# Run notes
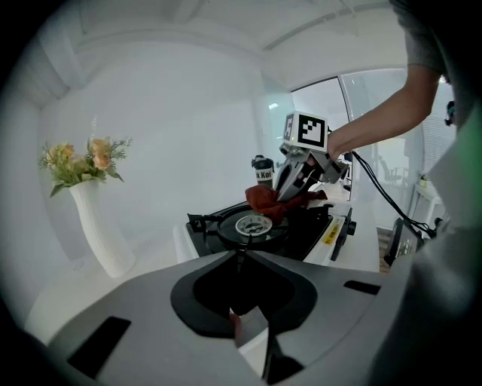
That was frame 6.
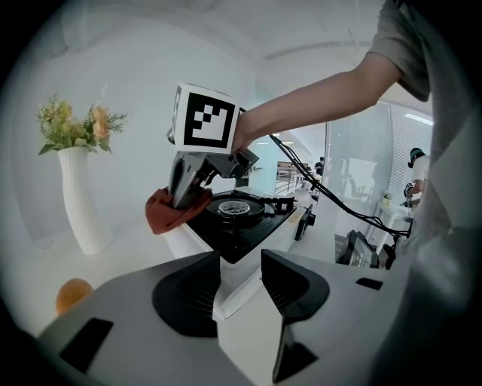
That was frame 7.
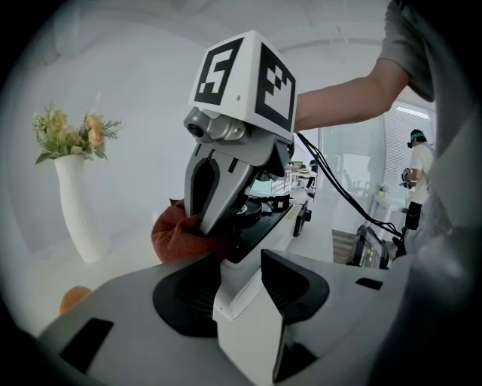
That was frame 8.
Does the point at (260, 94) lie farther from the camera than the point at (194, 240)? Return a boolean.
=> false
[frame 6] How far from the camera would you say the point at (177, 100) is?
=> 666 mm
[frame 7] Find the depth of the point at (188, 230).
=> 156 mm
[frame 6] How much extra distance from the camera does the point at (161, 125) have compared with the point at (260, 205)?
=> 418 mm
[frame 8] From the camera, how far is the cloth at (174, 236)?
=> 117 mm
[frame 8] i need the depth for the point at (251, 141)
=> 104 mm
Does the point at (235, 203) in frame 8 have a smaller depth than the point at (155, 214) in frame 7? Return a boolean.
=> true
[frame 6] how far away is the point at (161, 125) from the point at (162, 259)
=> 875 mm
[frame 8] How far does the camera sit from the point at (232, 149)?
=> 112 mm
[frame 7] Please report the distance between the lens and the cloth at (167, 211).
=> 170 mm
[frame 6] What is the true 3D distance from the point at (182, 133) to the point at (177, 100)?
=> 290 mm
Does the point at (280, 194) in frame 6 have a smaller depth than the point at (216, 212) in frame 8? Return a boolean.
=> false
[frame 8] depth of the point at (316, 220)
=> 310 mm
